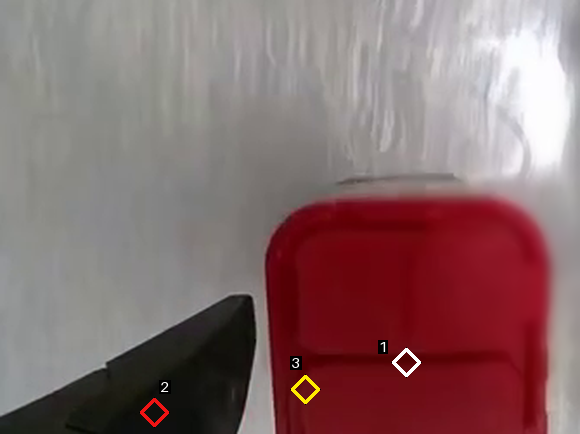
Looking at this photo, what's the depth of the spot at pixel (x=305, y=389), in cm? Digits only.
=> 8.1
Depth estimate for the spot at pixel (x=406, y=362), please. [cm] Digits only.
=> 7.8
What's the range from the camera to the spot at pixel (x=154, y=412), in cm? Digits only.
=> 7.2
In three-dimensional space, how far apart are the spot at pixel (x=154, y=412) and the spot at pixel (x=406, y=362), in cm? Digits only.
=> 3.4
